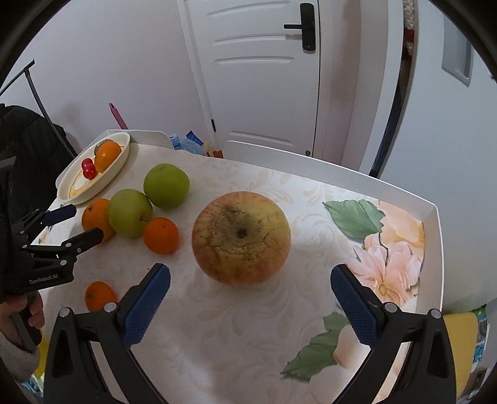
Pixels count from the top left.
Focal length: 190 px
- so where's the green apple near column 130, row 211 relative to the camera? x, y, z please, in centimeters, axes x right, y down, z forward.
= -11.9, -0.1, 16.4
